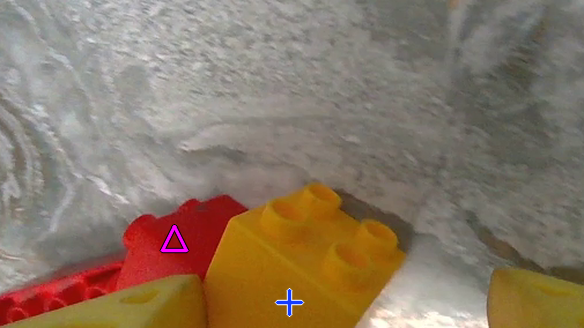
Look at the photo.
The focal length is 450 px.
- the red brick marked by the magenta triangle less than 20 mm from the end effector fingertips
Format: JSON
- {"answer": false}
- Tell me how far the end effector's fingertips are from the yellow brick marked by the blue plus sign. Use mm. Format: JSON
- {"answer_mm": 14}
